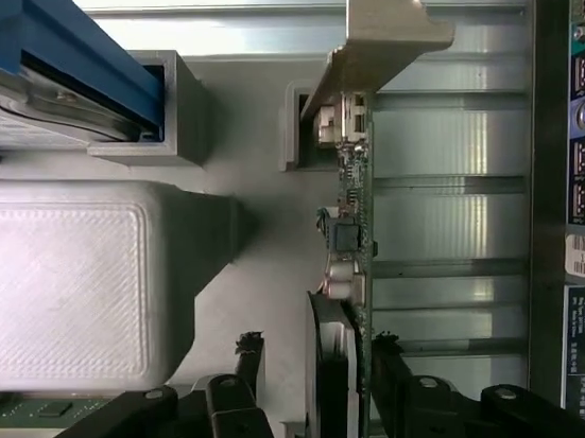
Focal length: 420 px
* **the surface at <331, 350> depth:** 0.122 m
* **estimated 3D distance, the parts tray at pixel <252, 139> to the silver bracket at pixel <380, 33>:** 0.124 m
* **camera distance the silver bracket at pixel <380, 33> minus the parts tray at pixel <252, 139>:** -0.120 m
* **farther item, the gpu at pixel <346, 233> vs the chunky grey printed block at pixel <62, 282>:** The gpu
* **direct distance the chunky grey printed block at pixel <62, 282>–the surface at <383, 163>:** 0.165 m
